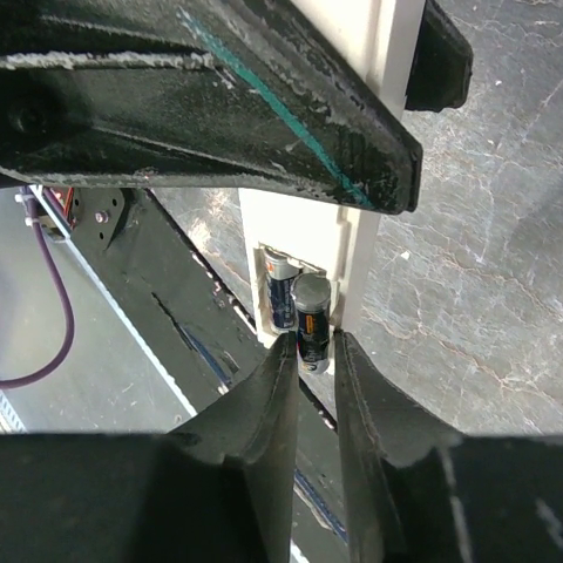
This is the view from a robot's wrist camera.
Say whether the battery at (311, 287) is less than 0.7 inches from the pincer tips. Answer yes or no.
no
